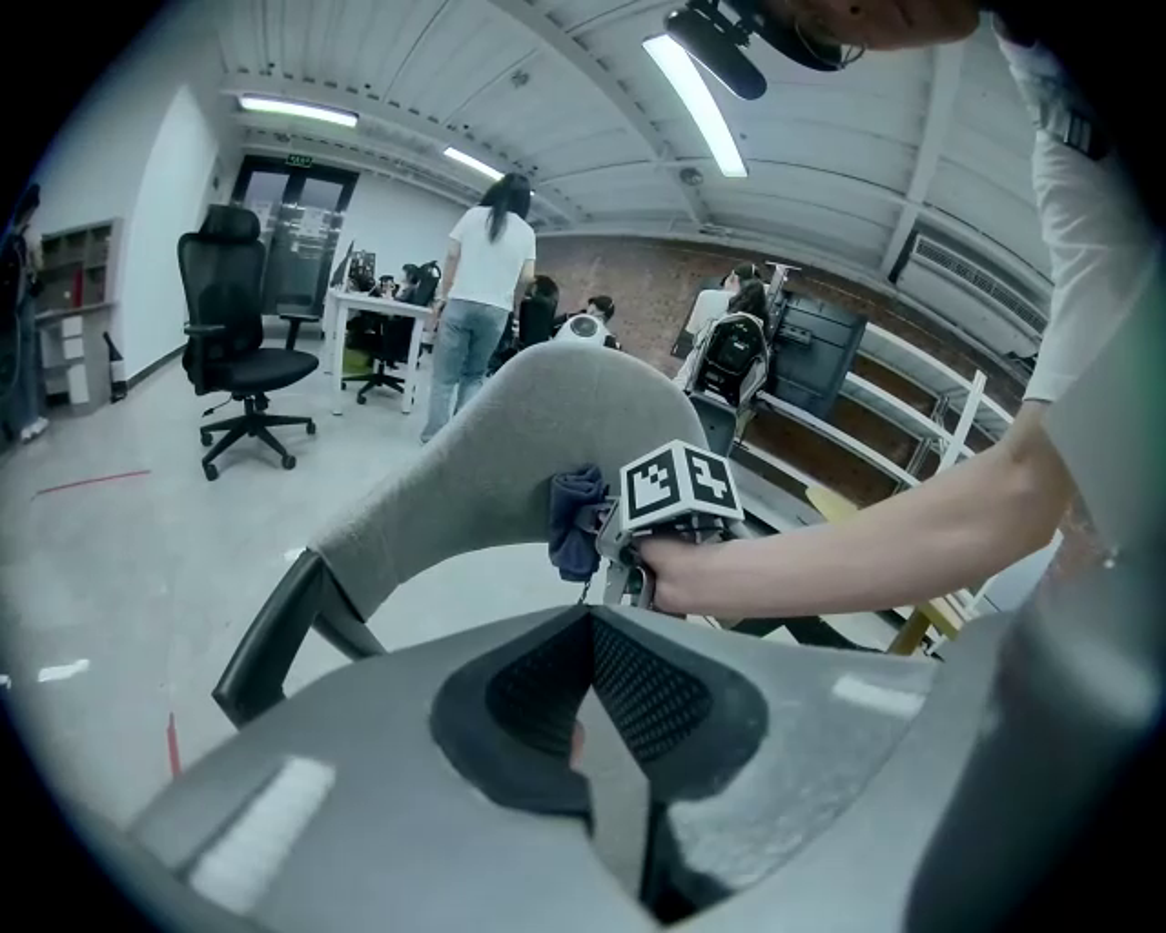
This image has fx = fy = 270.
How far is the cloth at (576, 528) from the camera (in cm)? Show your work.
Actual size ~ 14.7 cm
Endpoints: (576, 471), (576, 582)
Size in pixels = 582 - 471 = 111 px
Distance from the camera = focal length * actual size / size in pixels = 270 * 14.7 / 111 = 35.8 cm
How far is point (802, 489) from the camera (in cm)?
214.0
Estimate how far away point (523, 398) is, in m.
0.295
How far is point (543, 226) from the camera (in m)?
3.752
